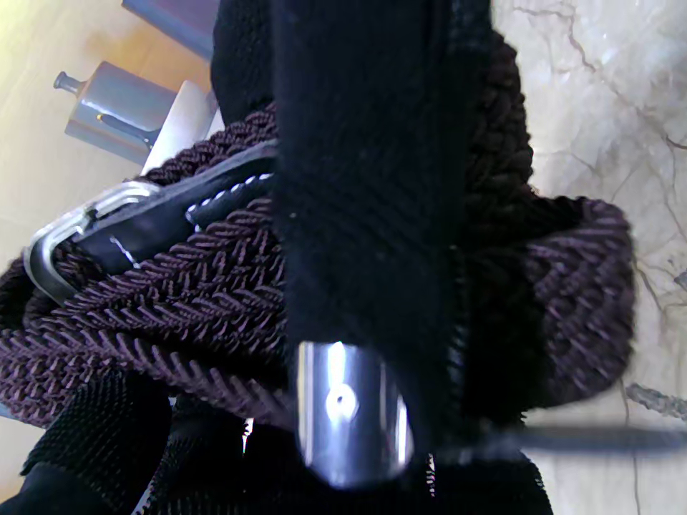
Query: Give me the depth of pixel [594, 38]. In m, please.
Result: about 0.313 m
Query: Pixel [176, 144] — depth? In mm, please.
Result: about 429 mm
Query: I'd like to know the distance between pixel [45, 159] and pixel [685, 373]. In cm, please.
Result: about 50.6 cm
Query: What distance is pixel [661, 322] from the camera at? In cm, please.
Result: about 19.6 cm
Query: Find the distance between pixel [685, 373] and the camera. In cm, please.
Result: about 17.9 cm
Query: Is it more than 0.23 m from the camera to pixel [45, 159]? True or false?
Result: true
